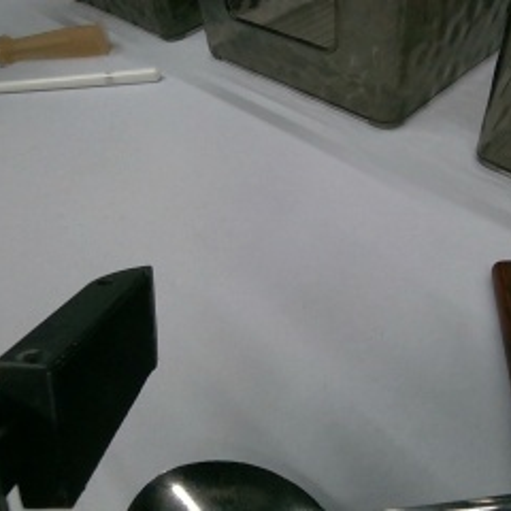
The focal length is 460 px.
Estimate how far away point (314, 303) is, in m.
0.16
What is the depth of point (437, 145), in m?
0.22
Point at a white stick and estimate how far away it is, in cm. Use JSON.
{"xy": [147, 75], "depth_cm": 28.4}
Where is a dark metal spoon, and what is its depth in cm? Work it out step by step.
Position in the image: (209, 484)
Endpoints: (145, 486), (297, 486)
Apparent size = 297 - 145 = 152 px
True size ≈ 4.0 cm
Depth = focal length · true size / apparent size = 460 · 4.0 / 152 = 12.1 cm
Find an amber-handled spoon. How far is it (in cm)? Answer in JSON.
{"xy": [75, 41], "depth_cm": 31.1}
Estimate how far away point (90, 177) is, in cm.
22.7
